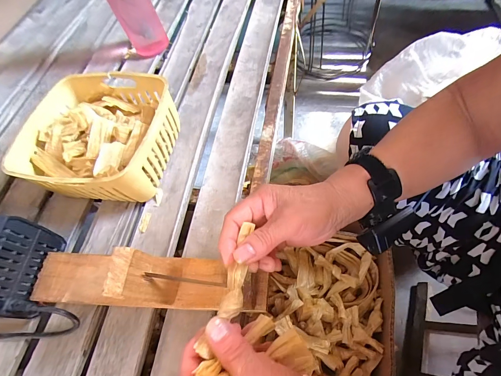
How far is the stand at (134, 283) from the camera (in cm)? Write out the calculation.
Edge pixels: (38, 274), (267, 285)
Physical span ~ 24.6 cm
Span in pixels = sqrt((267 - 38)**2 + (285 - 274)**2) = 229 px
Focal length ~ 280 px
Depth = focal length * physical span / span in pixels = 280 * 24.6 / 229 = 30.1 cm
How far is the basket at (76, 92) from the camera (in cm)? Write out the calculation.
Edge pixels: (14, 140), (177, 139)
Physical span ~ 23.3 cm
Span in pixels = sqrt((177 - 14)**2 + (140 - 139)**2) = 163 px
Depth = focal length * physical span / span in pixels = 280 * 23.3 / 163 = 40.0 cm
